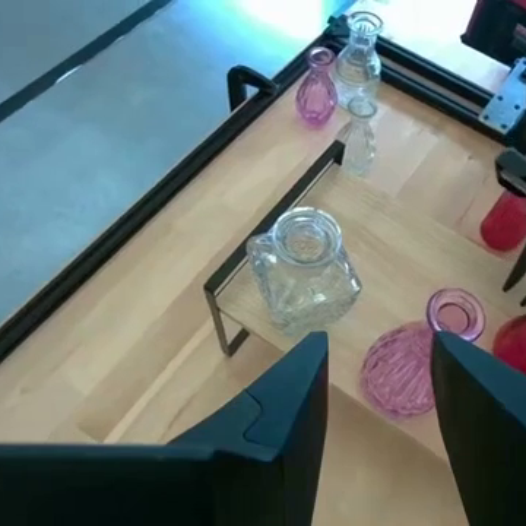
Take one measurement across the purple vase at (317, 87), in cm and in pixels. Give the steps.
Real span ≈ 10.7 cm
Opposite edges: (317, 47), (317, 126)
Span in the image = 126 − 47 = 79 px
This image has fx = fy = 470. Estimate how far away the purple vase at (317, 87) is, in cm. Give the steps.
Distance from the camera = focal length × real span / span in the image = 470 × 10.7 / 79 = 63.7 cm
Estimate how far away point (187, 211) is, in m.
0.617
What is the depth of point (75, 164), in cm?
157.5
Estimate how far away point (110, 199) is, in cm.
153.2
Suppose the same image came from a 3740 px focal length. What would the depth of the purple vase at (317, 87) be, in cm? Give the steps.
Distance from the camera = focal length × real span / span in the image = 3740 × 10.7 / 79 = 506.6 cm
